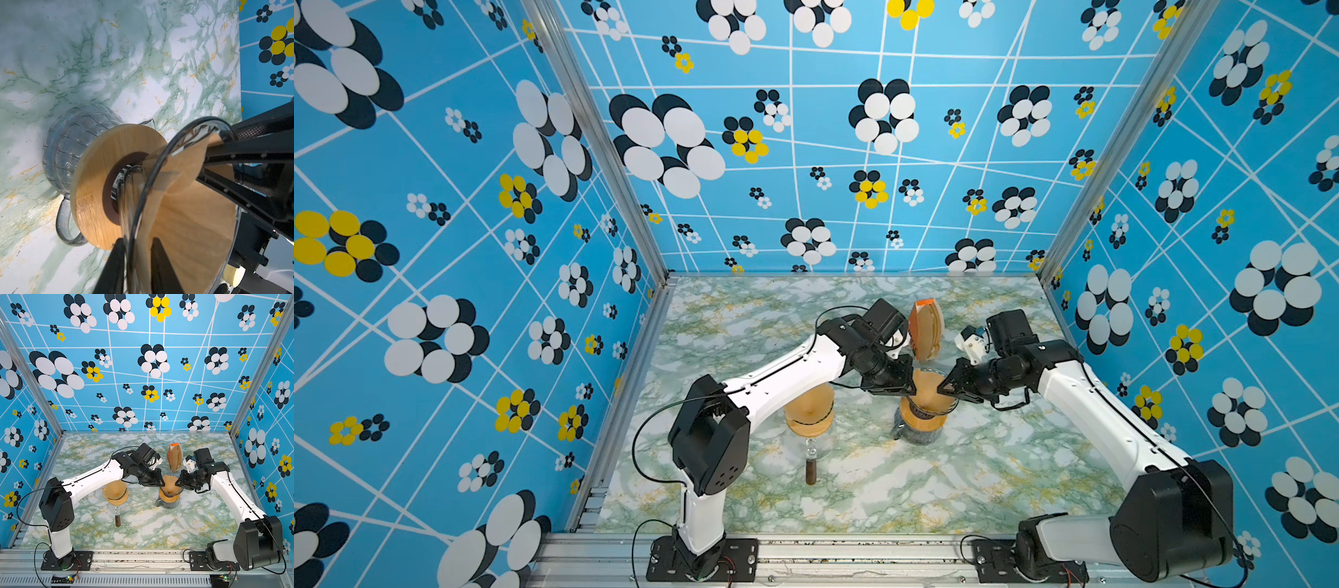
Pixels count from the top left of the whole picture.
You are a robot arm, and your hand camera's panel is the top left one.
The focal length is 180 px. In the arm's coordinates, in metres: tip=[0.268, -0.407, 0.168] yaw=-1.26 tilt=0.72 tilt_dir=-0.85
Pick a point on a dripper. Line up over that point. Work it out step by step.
Dripper: pixel (92, 174)
Spot straight below the gripper: (96, 210)
Error right in the picture ≈ -0.001 m
Error up in the picture ≈ 0.026 m
Picture right, in the arm's axes = (cos(yaw), sin(yaw)) = (cos(-1.26), sin(-1.26)) = (0.306, -0.952)
Picture up, in the arm's axes = (-sin(yaw), cos(yaw)) = (0.952, 0.306)
Move = error right × picture right + error up × picture up = -0.001 × (0.306, -0.952) + 0.026 × (0.952, 0.306) = (0.024, 0.009) m
Target = tip + move = (0.268, -0.407) + (0.024, 0.009) = (0.292, -0.398) m
Length of the move = √(0.024² + 0.009²) = 0.026 m
Lined up to begin with (within 0.02 m)? 0.026 ≥ 0.02, so no
